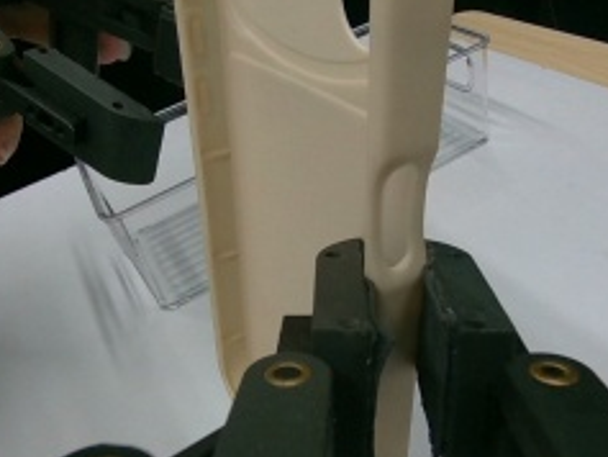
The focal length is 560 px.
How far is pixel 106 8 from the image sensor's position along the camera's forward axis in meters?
0.204

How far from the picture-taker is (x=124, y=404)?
0.944 feet

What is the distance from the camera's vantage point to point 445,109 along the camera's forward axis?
433mm

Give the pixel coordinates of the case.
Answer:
(301,139)

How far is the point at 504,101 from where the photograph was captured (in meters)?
0.424

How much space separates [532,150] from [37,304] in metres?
0.341

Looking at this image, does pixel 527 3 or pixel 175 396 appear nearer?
pixel 175 396

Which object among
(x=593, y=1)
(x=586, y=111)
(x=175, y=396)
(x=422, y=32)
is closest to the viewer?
(x=422, y=32)

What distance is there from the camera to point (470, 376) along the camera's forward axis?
0.072 meters

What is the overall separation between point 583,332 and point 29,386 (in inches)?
11.50

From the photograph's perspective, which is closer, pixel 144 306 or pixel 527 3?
pixel 144 306

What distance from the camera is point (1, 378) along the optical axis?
32.5cm

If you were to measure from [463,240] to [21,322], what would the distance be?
278 mm

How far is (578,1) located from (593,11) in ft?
0.161

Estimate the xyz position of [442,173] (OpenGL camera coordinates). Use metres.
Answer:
(0.094, 0.037, -0.372)

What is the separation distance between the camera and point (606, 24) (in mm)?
1439

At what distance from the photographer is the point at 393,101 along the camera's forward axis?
6.7cm

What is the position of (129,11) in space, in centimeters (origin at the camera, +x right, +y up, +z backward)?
(-6.1, 7.6, -20.3)
